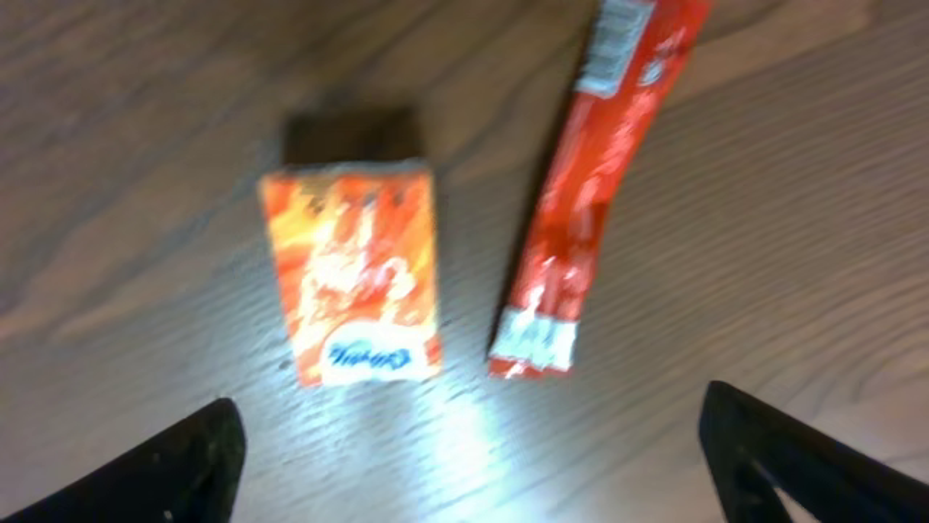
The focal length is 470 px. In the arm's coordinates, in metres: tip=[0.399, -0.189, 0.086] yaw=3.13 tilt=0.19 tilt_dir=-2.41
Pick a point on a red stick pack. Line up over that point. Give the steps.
Red stick pack: pixel (601, 173)
Where the gripper would land: (434, 312)
Offset right in the image ~ 0.063 m
Offset up in the image ~ 0.041 m
Image right, in the arm's axes = (cos(yaw), sin(yaw)) = (cos(3.13), sin(3.13)) = (-1.000, 0.012)
Image up, in the arm's axes = (-sin(yaw), cos(yaw)) = (-0.012, -1.000)
Move = offset right * image right + offset up * image up = 0.063 * (-1.000, 0.012) + 0.041 * (-0.012, -1.000) = (-0.063, -0.040) m
Goal = tip + move = (0.399, -0.189) + (-0.063, -0.040) = (0.336, -0.229) m
Distance to move = sqrt((-0.063)**2 + (-0.040)**2) = 0.075 m
Lined up before moving (within 0.02 m)? 0.075 >= 0.02, so no
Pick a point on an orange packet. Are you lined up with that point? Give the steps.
Orange packet: pixel (352, 276)
Where the gripper would land: (434, 312)
Offset right in the image ~ -0.025 m
Offset up in the image ~ 0.013 m
Image right, in the arm's axes = (cos(yaw), sin(yaw)) = (cos(3.13), sin(3.13)) = (-1.000, 0.012)
Image up, in the arm's axes = (-sin(yaw), cos(yaw)) = (-0.012, -1.000)
Move = offset right * image right + offset up * image up = -0.025 * (-1.000, 0.012) + 0.013 * (-0.012, -1.000) = (0.025, -0.013) m
Goal = tip + move = (0.399, -0.189) + (0.025, -0.013) = (0.424, -0.202) m
Distance to move = sqrt(0.025**2 + (-0.013)**2) = 0.028 m
Lined up (within 0.02 m)? 0.028 >= 0.02, so no
